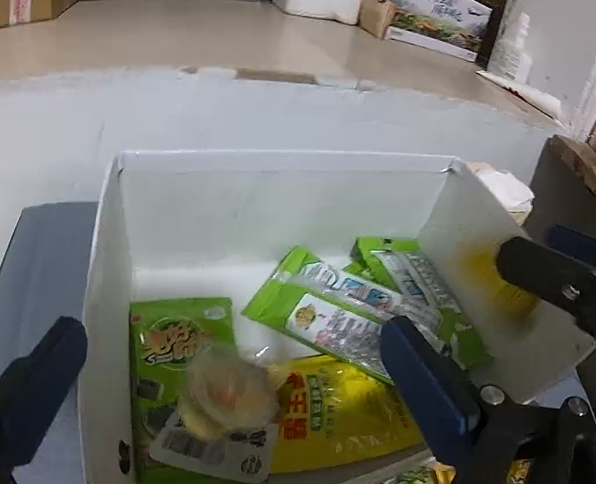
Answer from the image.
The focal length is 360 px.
pixel [72, 348] depth estimate = 3.4 inches
sensor-to-pixel [313, 378] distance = 8.8 inches
distance camera to pixel [198, 70] = 12.2 inches
